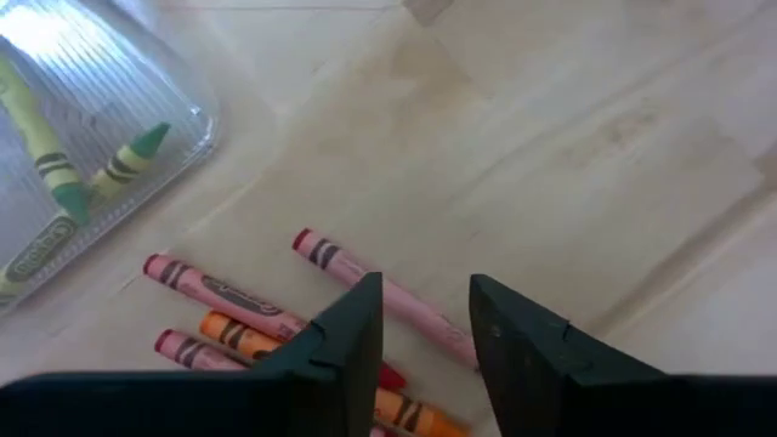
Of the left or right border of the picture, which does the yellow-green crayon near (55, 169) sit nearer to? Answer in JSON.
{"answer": "left"}
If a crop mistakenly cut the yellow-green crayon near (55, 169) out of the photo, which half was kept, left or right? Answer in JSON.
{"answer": "right"}
